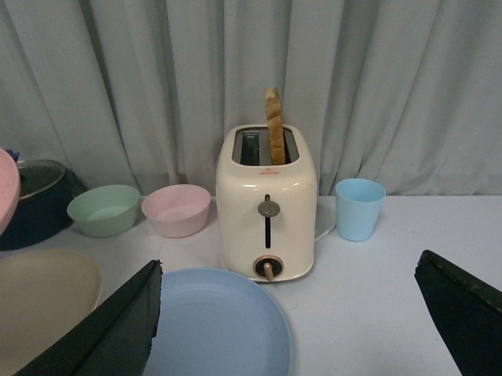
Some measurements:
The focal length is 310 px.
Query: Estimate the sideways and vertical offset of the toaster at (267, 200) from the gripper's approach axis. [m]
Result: 0.009 to the right, then 0.117 down
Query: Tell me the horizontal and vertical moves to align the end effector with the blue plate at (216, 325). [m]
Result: 0.051 to the left, then 0.258 down
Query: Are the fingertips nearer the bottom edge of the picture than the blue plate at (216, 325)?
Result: no
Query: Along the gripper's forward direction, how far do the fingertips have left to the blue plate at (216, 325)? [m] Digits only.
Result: 0.168
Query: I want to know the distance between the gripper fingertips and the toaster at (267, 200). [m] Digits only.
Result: 0.256
